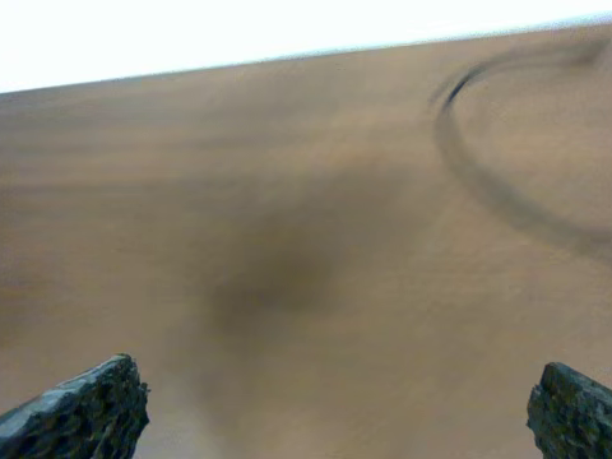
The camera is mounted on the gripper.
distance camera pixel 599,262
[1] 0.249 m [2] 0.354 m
[1] 0.249 m
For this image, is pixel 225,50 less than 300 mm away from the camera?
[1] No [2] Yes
[1] No
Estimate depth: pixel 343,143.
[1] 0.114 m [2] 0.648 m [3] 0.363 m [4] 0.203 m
[3] 0.363 m
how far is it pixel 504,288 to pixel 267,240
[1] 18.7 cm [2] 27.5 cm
[1] 18.7 cm
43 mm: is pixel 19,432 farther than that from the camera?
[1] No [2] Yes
[2] Yes
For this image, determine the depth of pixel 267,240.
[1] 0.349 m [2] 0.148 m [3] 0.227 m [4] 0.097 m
[1] 0.349 m
